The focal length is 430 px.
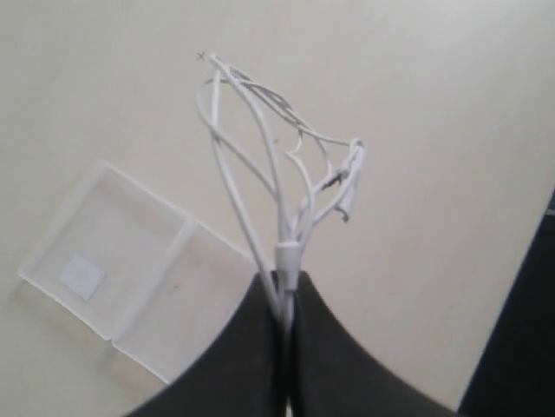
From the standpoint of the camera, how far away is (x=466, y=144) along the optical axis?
0.360 m

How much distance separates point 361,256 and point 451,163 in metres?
0.109

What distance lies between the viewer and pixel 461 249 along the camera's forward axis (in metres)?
0.339

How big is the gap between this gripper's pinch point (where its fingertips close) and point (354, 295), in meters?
0.228

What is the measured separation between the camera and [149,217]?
0.357 meters

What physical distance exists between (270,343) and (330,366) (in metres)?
0.015

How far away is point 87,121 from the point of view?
0.382 m

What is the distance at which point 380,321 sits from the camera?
0.328 meters

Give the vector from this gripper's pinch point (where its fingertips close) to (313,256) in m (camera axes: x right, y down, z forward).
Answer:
(0.029, 0.022, 0.223)

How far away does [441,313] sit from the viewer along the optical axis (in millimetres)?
327

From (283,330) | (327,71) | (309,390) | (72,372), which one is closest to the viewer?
(309,390)

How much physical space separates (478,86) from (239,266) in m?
0.256

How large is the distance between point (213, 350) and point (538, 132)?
1.220 feet

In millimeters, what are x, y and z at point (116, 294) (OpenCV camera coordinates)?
(-127, 84, 342)

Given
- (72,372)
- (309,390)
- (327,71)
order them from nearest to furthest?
1. (309,390)
2. (72,372)
3. (327,71)

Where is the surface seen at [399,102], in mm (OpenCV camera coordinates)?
(107, -75, 373)

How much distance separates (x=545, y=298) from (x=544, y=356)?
0.140ft

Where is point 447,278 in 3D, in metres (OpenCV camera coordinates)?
(0.133, 0.069, 0.334)

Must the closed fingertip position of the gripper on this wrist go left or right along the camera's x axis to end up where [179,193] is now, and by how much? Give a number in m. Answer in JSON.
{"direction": "left", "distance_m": 0.083}

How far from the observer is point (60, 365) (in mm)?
331

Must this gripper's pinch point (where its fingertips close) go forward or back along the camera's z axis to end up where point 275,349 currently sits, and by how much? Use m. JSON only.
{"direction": "back", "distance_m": 0.031}

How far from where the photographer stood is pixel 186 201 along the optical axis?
1.179ft

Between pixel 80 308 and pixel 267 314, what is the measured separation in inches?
11.82

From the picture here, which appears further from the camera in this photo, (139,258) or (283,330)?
(139,258)

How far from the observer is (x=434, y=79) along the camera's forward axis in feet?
1.237

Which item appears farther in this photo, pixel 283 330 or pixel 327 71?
pixel 327 71

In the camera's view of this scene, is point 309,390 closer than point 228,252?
Yes
